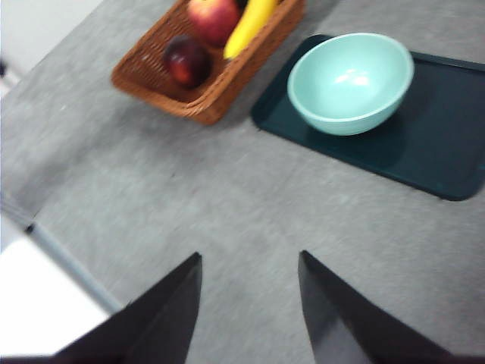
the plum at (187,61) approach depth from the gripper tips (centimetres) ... 38.4
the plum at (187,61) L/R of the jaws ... left
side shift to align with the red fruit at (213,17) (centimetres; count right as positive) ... -4.9
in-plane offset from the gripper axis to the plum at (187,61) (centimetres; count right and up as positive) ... (-8.2, 5.5)
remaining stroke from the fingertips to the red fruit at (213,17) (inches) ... 16.7
